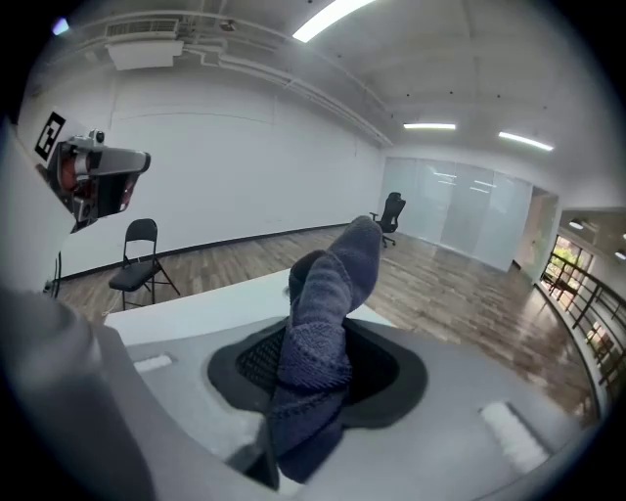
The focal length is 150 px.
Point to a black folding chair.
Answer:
[138,260]

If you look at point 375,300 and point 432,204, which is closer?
point 375,300

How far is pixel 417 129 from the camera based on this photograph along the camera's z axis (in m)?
2.965

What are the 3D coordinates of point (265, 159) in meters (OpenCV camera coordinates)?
(-0.851, -1.470, 2.177)

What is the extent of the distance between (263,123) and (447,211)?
445.5 cm

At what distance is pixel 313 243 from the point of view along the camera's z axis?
2710 mm

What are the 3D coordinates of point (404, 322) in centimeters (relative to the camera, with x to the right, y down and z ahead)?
(77.8, 66.6, 112.4)

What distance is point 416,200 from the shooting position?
3563 millimetres

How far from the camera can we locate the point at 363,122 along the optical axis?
2.556 meters

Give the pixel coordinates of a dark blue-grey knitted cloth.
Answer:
(327, 312)

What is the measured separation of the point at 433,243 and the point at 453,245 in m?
0.524

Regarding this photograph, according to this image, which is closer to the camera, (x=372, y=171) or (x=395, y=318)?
(x=395, y=318)

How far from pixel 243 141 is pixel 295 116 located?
1.077m

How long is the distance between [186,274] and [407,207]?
16.449 feet

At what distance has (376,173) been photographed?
13.337 feet

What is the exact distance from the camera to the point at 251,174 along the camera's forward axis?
215.0cm

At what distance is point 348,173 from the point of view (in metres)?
3.418

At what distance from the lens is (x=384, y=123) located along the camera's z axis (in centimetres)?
327.9

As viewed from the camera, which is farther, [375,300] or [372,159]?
[372,159]
